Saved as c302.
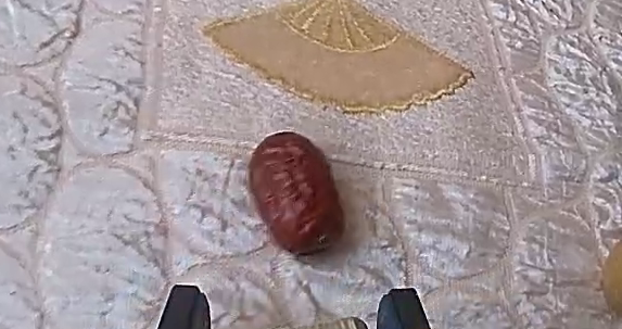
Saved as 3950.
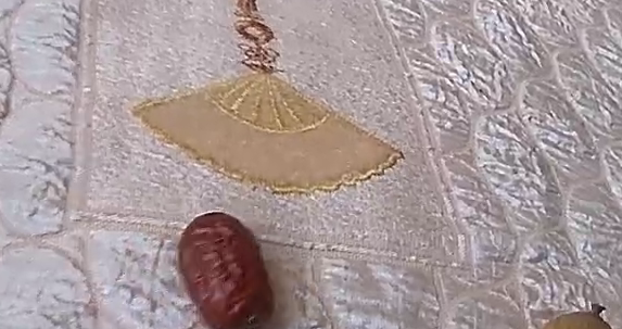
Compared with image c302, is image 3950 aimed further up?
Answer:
Yes.
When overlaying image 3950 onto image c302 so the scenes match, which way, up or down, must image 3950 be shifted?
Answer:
Up.
